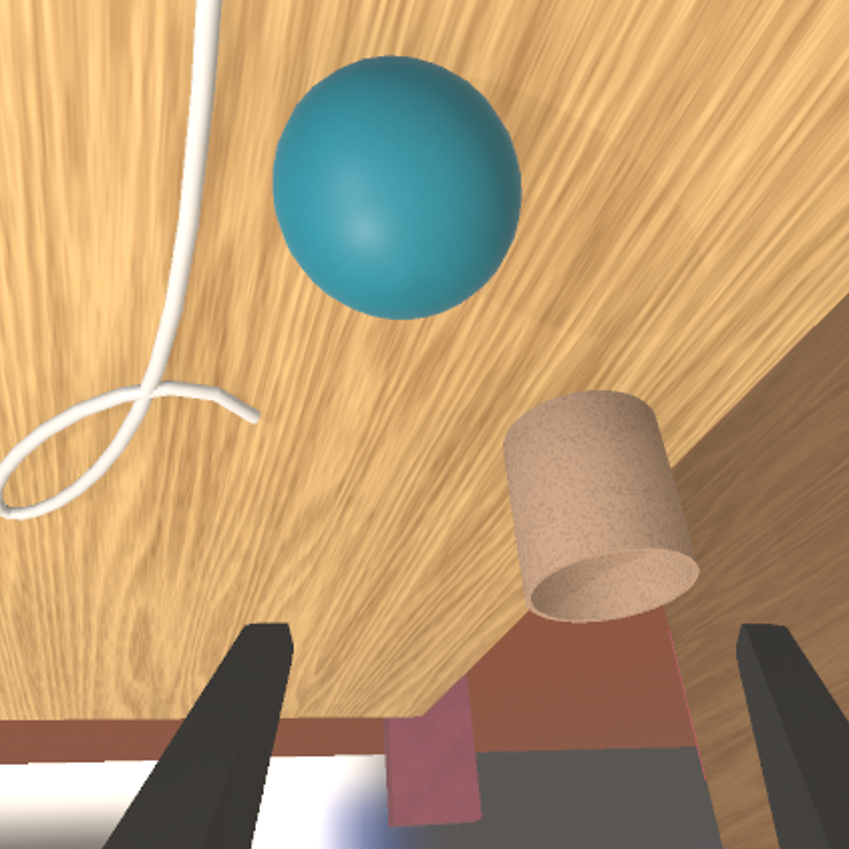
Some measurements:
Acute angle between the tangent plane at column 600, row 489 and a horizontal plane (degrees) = 90
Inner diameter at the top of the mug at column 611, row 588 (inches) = 2.8
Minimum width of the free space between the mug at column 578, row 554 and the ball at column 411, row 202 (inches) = 4.8
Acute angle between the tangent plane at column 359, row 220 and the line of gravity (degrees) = 54
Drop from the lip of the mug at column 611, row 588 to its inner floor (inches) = 3.0
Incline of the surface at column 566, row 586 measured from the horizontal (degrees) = 90
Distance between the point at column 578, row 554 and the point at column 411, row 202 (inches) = 6.8
